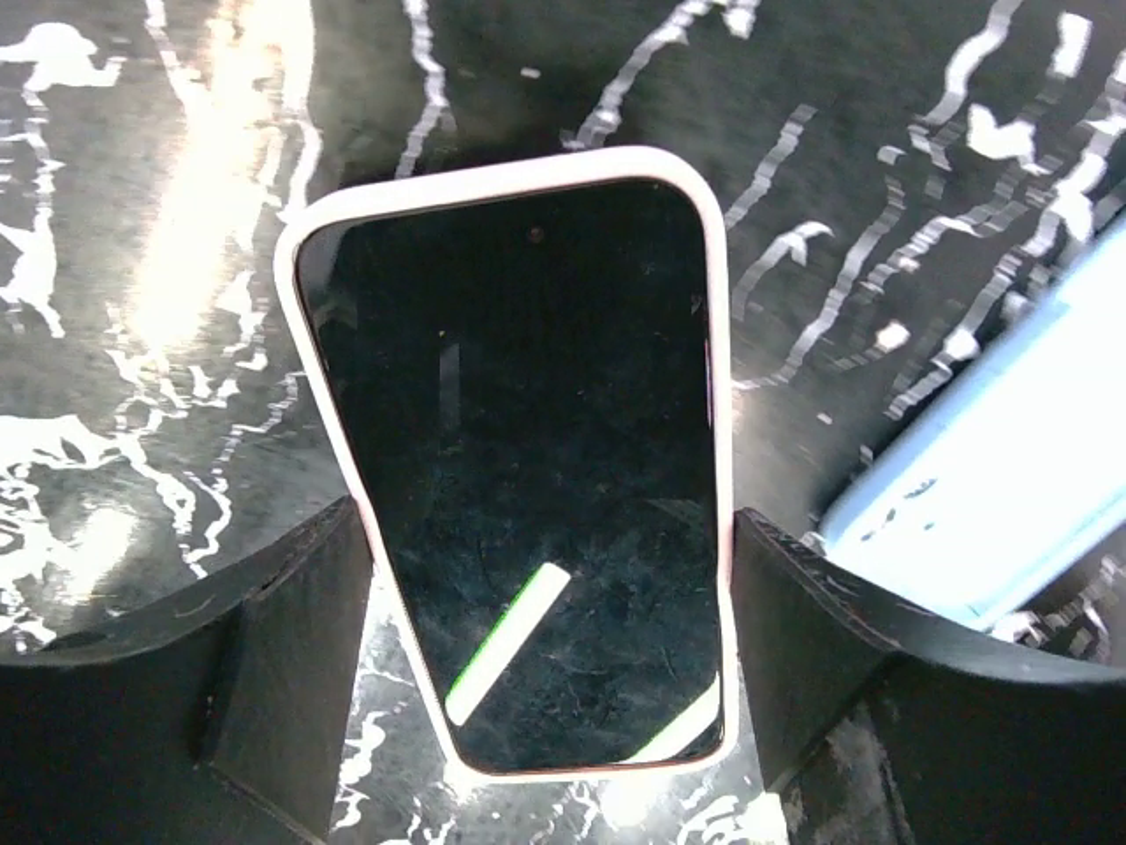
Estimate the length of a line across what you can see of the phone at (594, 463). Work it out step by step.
Actual span ~ 7.4 cm
Edge pixels: (350, 487), (730, 450)
Span in the image = sqrt((730 - 350)**2 + (487 - 450)**2) = 382 px
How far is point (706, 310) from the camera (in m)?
0.117
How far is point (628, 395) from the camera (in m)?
0.125
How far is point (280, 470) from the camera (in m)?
0.160
